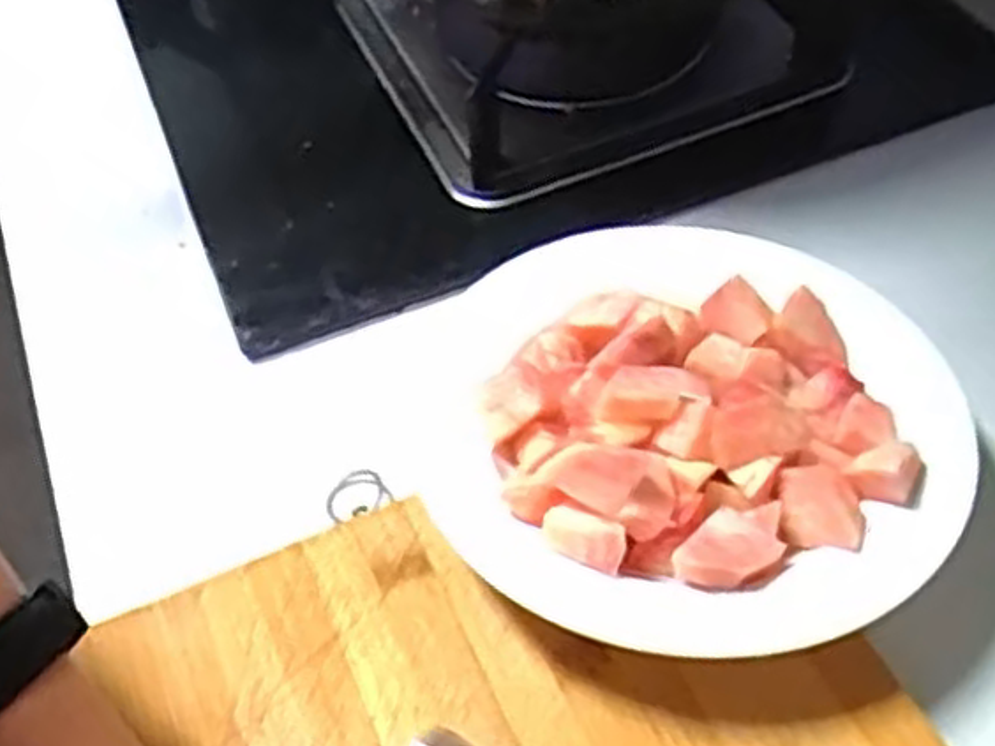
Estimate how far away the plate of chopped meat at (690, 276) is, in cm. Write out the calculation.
Opposite edges: (410, 443), (977, 443)
Physical size ~ 22.5 cm
Apparent size = 977 - 410 = 567 px
Focal length ~ 1160 px
Depth = focal length * physical size / apparent size = 1160 * 22.5 / 567 = 46.0 cm
